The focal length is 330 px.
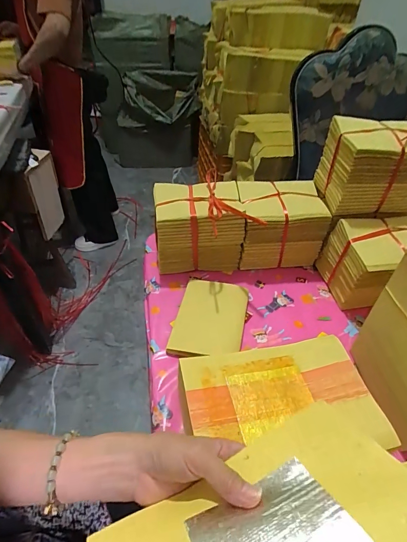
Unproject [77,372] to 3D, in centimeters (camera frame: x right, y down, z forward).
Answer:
(-49.6, 40.1, 131.6)

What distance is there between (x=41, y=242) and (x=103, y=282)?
20.55 inches

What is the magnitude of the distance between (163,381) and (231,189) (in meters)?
0.37

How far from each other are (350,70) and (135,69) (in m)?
1.94

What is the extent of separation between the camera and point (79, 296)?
160.2 cm

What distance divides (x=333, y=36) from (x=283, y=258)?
59.35 inches

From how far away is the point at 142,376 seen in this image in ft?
4.33

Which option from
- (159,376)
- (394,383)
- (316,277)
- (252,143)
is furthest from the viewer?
(252,143)

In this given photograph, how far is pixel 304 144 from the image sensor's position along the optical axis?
1258mm

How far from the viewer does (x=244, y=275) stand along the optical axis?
67.8 centimetres

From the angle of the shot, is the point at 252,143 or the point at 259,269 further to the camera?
the point at 252,143

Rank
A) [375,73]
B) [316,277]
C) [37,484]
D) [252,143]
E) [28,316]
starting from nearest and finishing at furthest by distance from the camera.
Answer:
1. [37,484]
2. [316,277]
3. [375,73]
4. [28,316]
5. [252,143]

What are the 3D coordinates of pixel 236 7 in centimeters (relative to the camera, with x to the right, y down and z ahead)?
(14.5, -117.3, 148.4)

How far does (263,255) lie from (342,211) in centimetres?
16.6

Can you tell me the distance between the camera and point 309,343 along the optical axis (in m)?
0.48

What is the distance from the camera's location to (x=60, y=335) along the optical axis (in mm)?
1432

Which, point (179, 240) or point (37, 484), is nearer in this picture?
point (37, 484)

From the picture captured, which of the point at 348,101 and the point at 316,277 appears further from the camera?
the point at 348,101

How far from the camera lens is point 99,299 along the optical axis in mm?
1581

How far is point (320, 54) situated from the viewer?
102.8 cm

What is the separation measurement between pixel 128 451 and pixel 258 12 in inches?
69.40

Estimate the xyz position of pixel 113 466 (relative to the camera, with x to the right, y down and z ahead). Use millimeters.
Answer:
(-78, 170, 290)

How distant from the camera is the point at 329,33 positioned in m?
1.58
